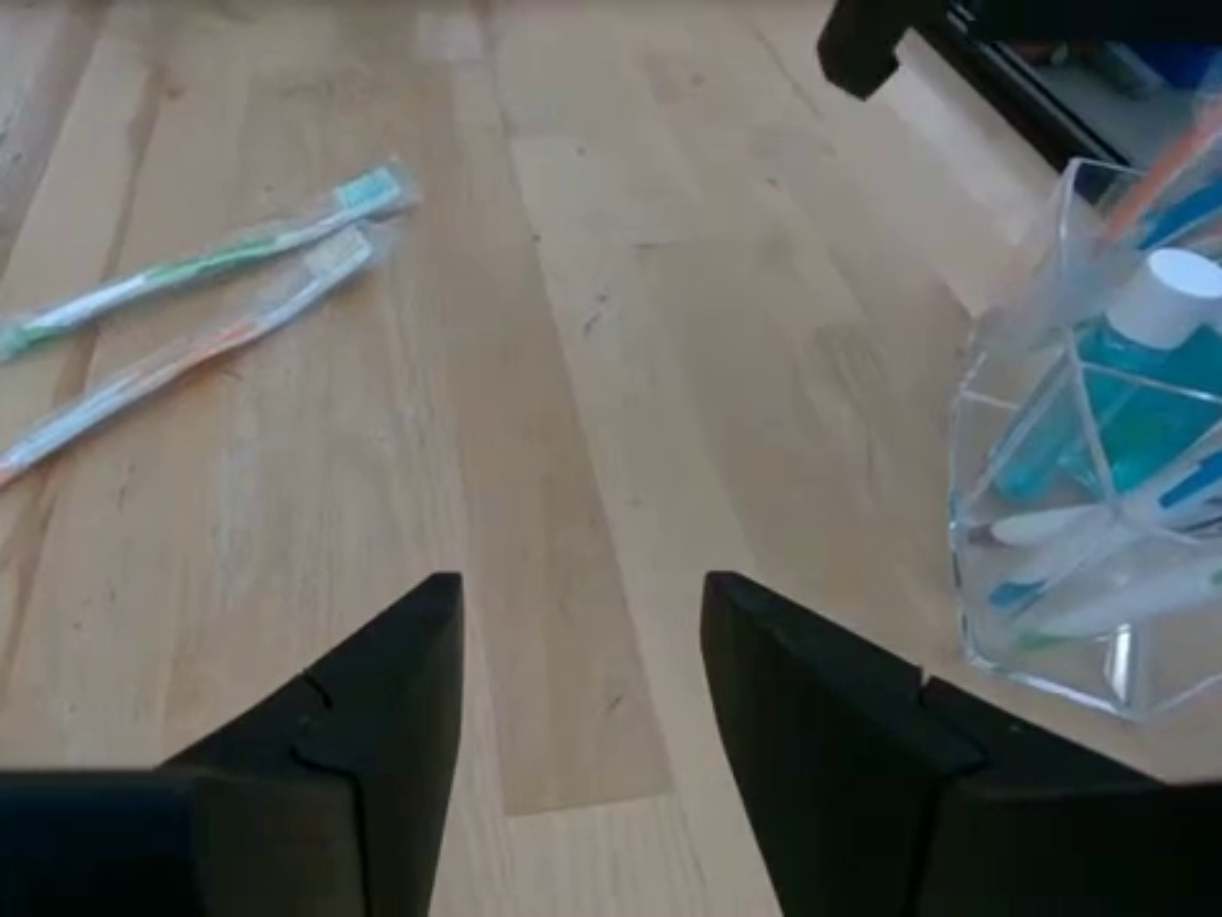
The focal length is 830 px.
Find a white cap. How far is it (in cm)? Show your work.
Pixel: (1179, 284)
Opposite edges: (1131, 337), (1203, 257)
Apparent size = √((1203 − 1131)² + (337 − 257)²) = 108 px
Real size ≈ 2.9 cm
Distance = focal length × real size ÷ apparent size = 830 × 2.9 ÷ 108 = 22.3 cm
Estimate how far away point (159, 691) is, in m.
0.237
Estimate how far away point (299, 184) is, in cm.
40.3
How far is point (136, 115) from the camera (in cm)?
43.6
